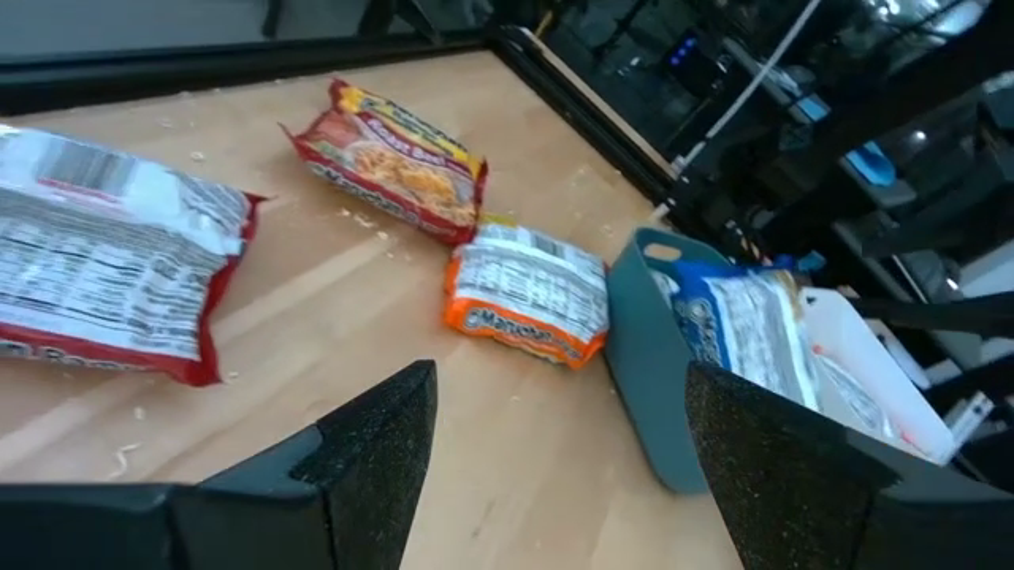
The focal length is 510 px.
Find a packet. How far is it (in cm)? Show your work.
Pixel: (396, 163)
Edges: (319, 117), (478, 209)
Apparent size = √((478 - 319)² + (209 - 117)²) = 184 px
Physical size ≈ 12.7 cm
Depth = focal length × physical size / apparent size = 510 × 12.7 / 184 = 35.2 cm
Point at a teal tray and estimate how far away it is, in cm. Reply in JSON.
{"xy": [650, 357], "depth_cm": 37.5}
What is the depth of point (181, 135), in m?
0.311
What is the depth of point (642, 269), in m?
0.380
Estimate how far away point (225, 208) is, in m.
0.252
